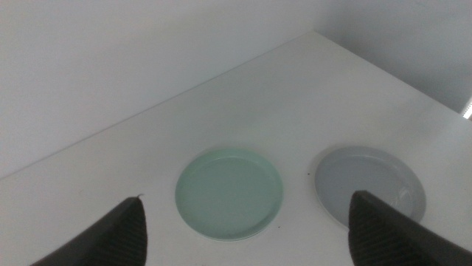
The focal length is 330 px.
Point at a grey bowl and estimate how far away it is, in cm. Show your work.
Position in the image: (369, 181)
Edge pixels: (315, 187), (419, 181)
Apparent size = sqrt((419 - 315)^2 + (187 - 181)^2) = 104 px
Real size ≈ 18.2 cm
Depth = focal length * real size / apparent size = 330 * 18.2 / 104 = 57.8 cm
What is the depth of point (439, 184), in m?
0.596
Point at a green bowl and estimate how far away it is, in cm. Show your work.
Position in the image: (229, 193)
Edge pixels: (175, 193), (282, 193)
Apparent size = 282 - 175 = 107 px
Real size ≈ 18.8 cm
Depth = focal length * real size / apparent size = 330 * 18.8 / 107 = 58.0 cm
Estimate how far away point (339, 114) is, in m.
0.718
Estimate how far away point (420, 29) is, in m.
0.838
